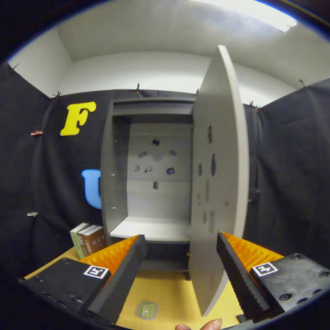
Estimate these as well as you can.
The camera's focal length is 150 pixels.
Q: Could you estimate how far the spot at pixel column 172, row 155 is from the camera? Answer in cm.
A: 84.7 cm.
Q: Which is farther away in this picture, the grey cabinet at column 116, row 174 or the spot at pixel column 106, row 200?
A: The grey cabinet at column 116, row 174.
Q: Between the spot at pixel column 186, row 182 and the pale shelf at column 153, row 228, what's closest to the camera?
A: The pale shelf at column 153, row 228.
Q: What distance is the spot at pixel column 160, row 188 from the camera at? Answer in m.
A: 0.825 m.
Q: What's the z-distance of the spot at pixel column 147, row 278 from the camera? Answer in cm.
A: 53.2 cm.
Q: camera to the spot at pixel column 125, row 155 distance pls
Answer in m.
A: 0.791 m.
